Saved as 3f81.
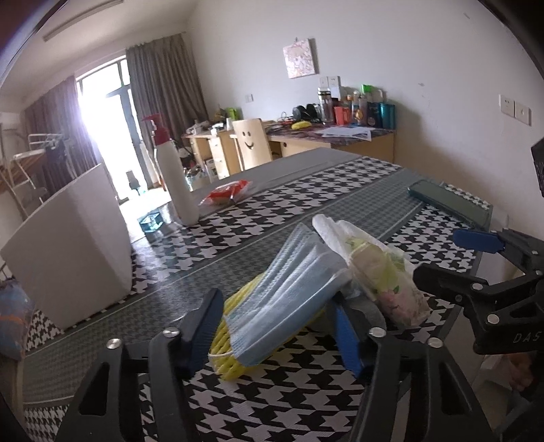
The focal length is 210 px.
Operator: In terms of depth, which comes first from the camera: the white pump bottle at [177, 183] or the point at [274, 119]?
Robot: the white pump bottle at [177, 183]
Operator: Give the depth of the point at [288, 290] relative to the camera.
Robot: 0.116 meters
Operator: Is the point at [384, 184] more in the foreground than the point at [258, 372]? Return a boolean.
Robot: false
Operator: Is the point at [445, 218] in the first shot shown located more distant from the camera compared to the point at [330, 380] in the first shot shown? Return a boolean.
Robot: true
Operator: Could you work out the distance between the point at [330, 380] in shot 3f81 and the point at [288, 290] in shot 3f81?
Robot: 0.080 meters
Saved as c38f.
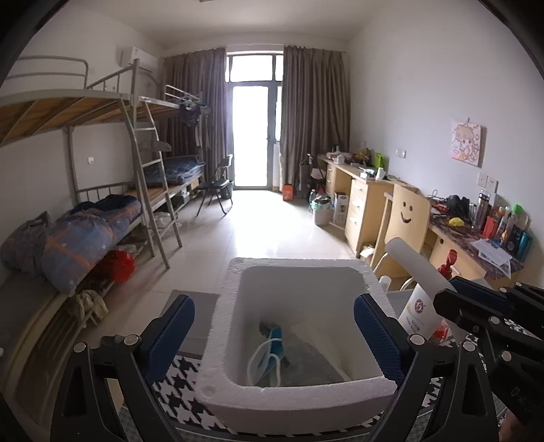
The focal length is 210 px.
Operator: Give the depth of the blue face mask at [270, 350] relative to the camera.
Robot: 0.197 meters
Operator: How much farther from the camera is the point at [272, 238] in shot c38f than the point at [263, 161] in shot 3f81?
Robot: 1.045 meters
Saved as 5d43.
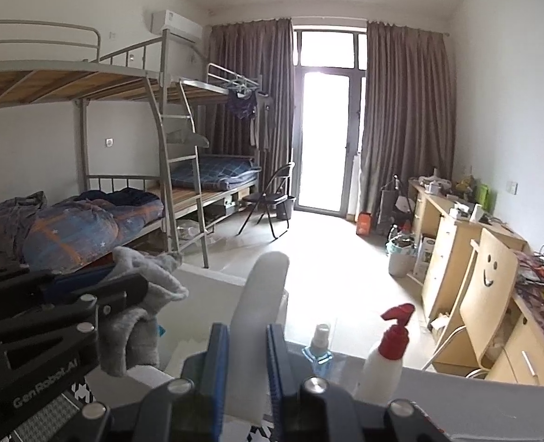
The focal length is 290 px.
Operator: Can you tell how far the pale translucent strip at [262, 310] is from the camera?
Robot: 0.132 meters
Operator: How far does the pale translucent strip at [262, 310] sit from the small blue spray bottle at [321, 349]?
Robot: 0.204 meters
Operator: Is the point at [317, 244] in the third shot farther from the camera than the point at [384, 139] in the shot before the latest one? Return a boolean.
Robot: true
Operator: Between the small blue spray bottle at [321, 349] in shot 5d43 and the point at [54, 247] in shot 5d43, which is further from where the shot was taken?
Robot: the point at [54, 247] in shot 5d43
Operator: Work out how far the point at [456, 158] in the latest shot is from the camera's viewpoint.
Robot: 2.827 meters
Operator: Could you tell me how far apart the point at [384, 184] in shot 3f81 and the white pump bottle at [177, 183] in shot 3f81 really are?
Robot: 0.363 meters
